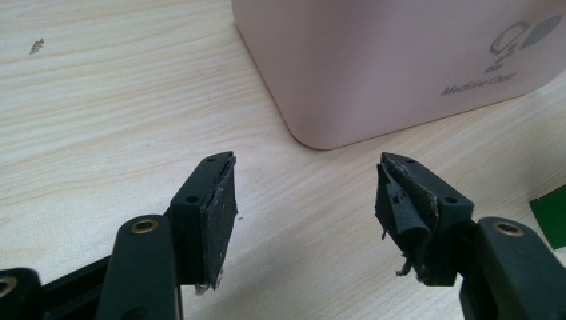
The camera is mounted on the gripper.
(1) How far into the scene is the spot at (228, 203), counting from the camera?
[A] 31.8 centimeters
[B] 9.3 centimeters
[C] 17.2 centimeters
[D] 58.8 centimeters
Solution: [B]
(2) The spot at (95, 251) or the spot at (248, 110), farther from camera?
[A] the spot at (248, 110)
[B] the spot at (95, 251)
Solution: [A]
(3) Could you estimate how far the spot at (495, 62) is from the camera?
[A] 27.6 centimeters
[B] 7.9 centimeters
[C] 14.8 centimeters
Solution: [C]
(4) At what distance from the camera does the spot at (341, 118) appear?
[A] 108.8 centimeters
[B] 14.0 centimeters
[C] 27.8 centimeters
[D] 55.0 centimeters
Solution: [B]
(5) Could you tell me how far apart the spot at (495, 62) and the spot at (341, 118) really are?
[A] 17.9 centimeters
[B] 4.3 centimeters
[C] 8.7 centimeters
Solution: [C]
(6) Measure the straight-line distance from the spot at (228, 203) to the spot at (95, 251).
[A] 4.0 centimeters
[B] 15.1 centimeters
[C] 7.8 centimeters
Solution: [C]
(7) Who's farther from the camera here, the spot at (447, 247) or the spot at (72, 248)?
[A] the spot at (447, 247)
[B] the spot at (72, 248)
Solution: [B]
